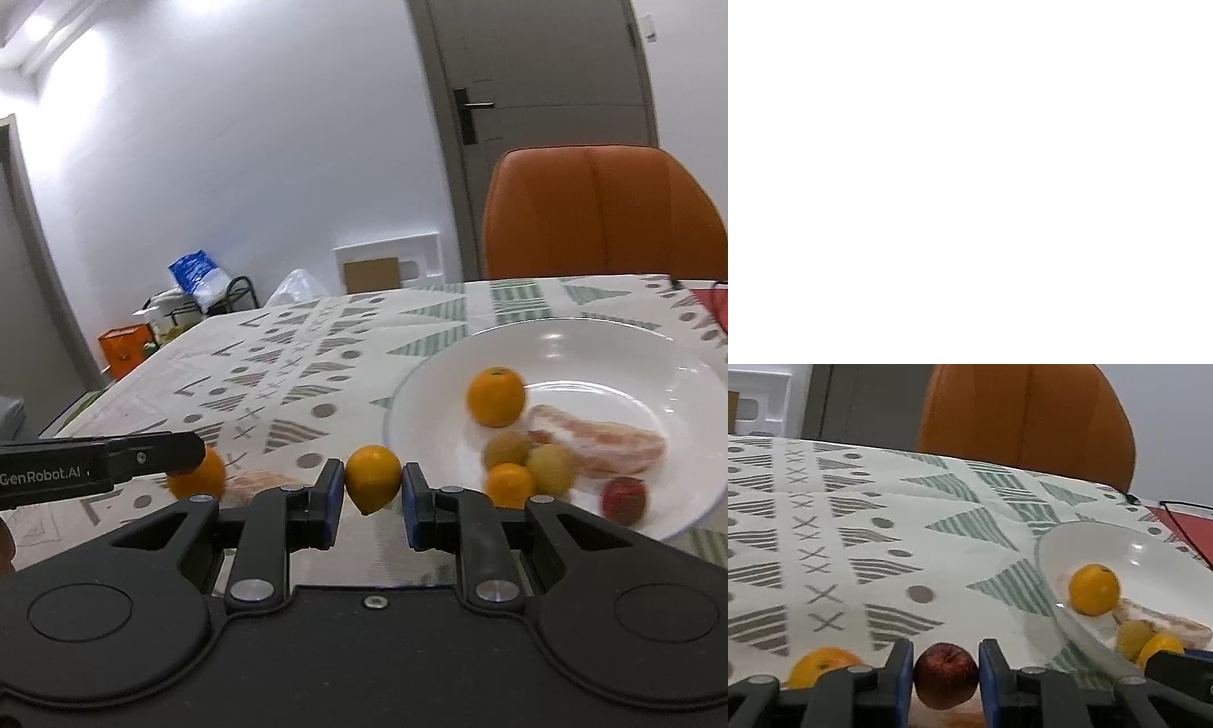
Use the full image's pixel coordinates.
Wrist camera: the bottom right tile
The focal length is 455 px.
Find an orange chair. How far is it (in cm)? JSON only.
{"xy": [1027, 409], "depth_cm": 83.4}
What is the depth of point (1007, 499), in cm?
46.1
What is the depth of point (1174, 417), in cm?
111.1
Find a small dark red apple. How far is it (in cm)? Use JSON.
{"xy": [946, 675], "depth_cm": 13.1}
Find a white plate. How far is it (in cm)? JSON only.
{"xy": [1185, 562], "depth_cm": 37.5}
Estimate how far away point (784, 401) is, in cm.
151.6
